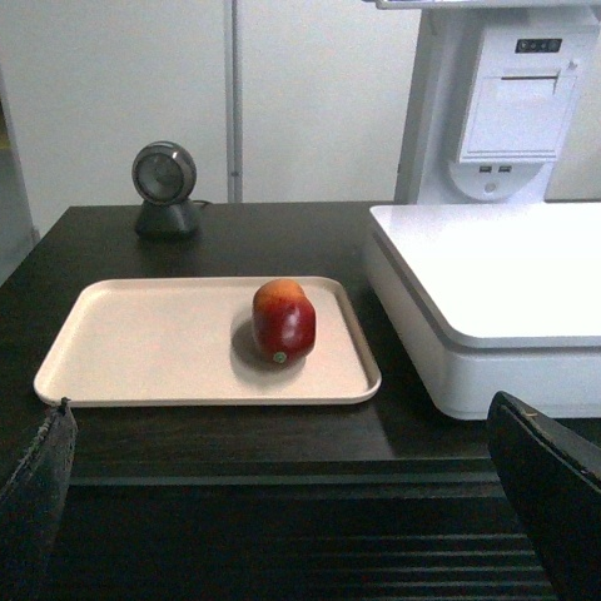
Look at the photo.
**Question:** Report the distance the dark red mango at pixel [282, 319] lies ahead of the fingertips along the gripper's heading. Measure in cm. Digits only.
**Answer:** 29.9

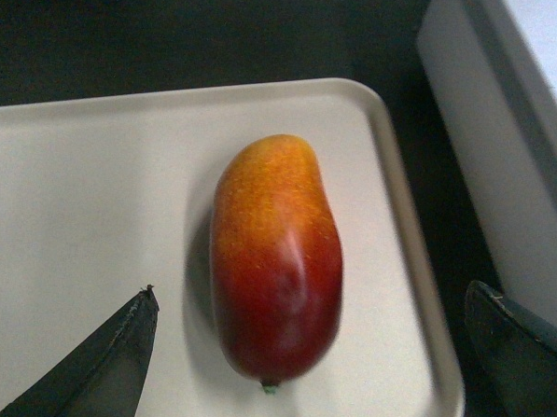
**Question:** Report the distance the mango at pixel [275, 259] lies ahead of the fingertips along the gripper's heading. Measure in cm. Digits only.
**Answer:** 4.0

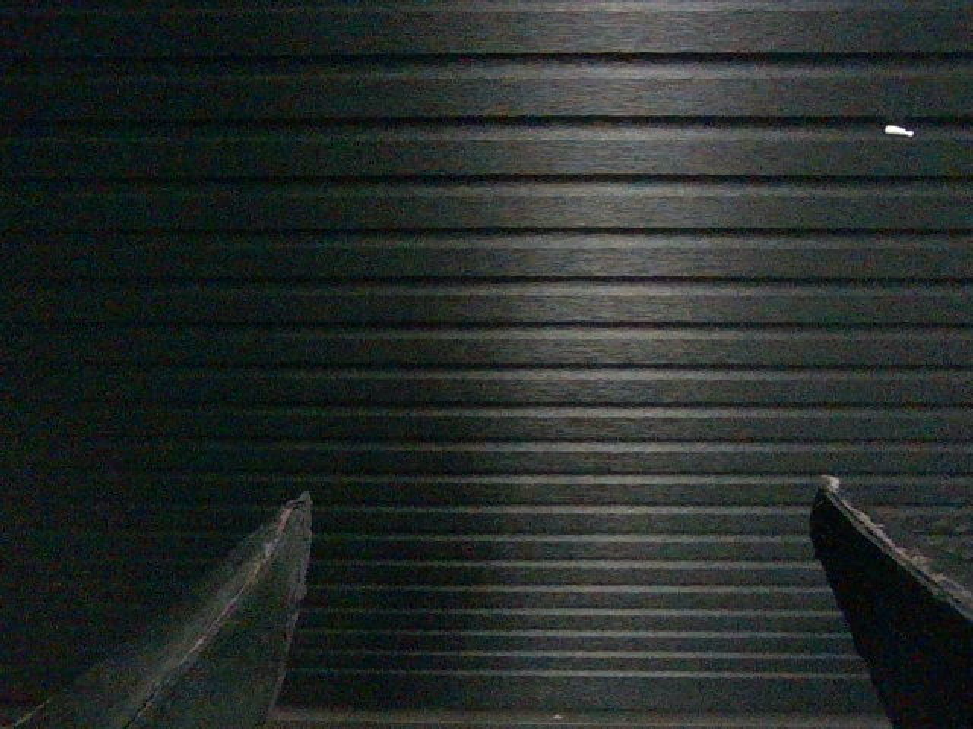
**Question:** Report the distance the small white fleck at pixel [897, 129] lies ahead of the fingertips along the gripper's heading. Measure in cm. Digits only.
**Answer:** 18.6

